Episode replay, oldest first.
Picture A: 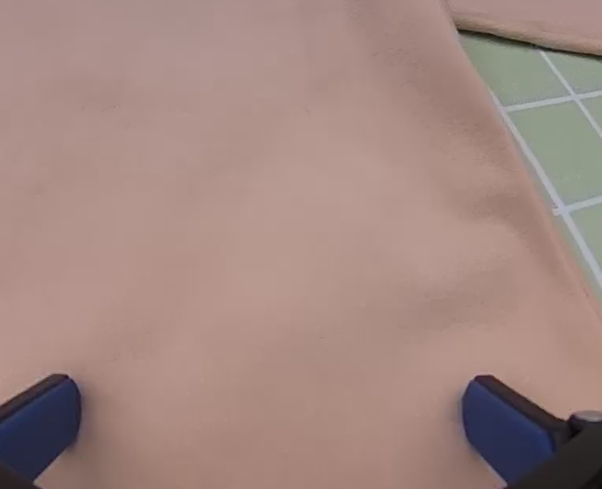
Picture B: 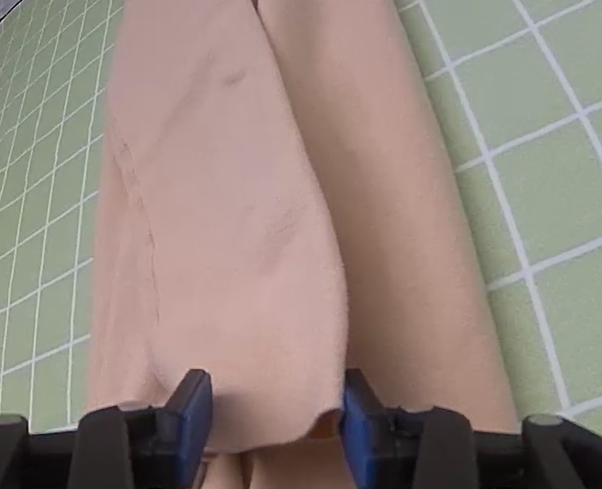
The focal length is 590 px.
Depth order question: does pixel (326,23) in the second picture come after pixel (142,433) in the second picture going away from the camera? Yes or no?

yes

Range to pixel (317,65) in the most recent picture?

Pixel (317,65) in the most recent picture sits about 24.4 cm away.

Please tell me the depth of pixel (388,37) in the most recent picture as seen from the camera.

Approximately 23.4 cm.

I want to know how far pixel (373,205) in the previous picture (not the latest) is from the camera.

18.5 cm from the camera.

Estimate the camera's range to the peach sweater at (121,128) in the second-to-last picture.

Somewhere near 19.3 cm.

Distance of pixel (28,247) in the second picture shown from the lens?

I'd say 36.9 cm.

